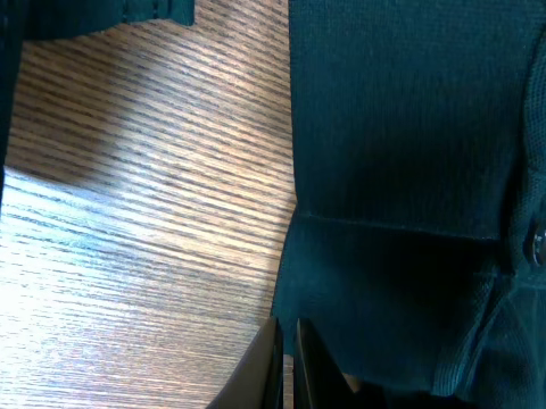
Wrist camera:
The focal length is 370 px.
Depth estimate for the spot at 91,341, please.
[A] 61 millimetres [B] 129 millimetres [C] 575 millimetres [D] 272 millimetres
=> [B] 129 millimetres
Which one's nearer, the spot at 527,60 or the spot at 165,102?
[A] the spot at 165,102 [B] the spot at 527,60
=> [B] the spot at 527,60
What depth would a depth sensor at the camera report for the spot at 264,372?
[A] 66 millimetres [B] 117 millimetres
=> [A] 66 millimetres
